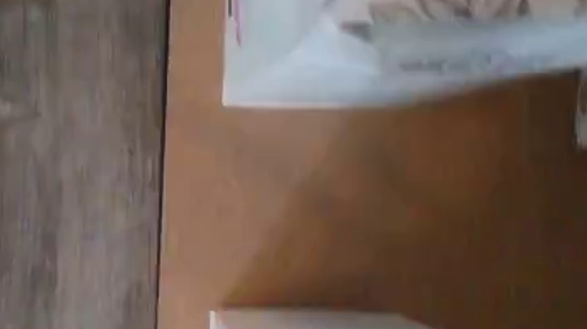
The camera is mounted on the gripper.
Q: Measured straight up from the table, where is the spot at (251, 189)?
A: It's 0 millimetres up.
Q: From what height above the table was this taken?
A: The camera is at 348 millimetres.
